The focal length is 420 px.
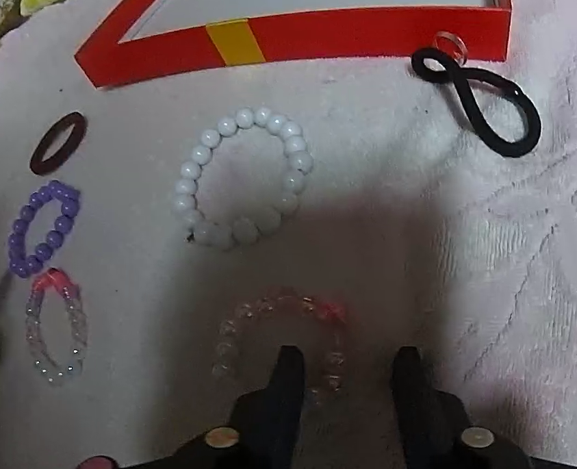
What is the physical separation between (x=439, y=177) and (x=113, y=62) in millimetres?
214

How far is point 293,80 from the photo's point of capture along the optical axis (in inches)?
7.95

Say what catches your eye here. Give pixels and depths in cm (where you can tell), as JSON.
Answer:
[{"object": "white bead bracelet", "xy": [241, 176]}, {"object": "red tray", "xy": [337, 39], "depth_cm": 19.1}, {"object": "black hair tie", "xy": [494, 104]}, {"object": "pale pink clear bracelet", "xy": [279, 341]}]

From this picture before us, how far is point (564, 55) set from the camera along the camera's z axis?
0.553 feet

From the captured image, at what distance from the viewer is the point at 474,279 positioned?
0.127 meters

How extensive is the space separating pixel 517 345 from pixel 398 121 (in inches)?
4.03

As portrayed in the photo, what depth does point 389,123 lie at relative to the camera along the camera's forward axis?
0.170 m

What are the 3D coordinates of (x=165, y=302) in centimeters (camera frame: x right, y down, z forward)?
(-4.9, 2.6, 16.0)

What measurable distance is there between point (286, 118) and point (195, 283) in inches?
3.21

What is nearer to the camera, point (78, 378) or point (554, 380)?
point (554, 380)

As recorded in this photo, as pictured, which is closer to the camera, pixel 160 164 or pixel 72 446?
pixel 72 446

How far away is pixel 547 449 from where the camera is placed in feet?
0.314

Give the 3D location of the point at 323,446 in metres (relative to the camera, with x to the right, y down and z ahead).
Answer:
(0.009, 0.065, 0.118)

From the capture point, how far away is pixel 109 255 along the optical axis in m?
0.183

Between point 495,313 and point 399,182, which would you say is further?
point 399,182

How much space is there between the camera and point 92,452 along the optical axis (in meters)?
0.140

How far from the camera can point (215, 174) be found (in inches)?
7.26
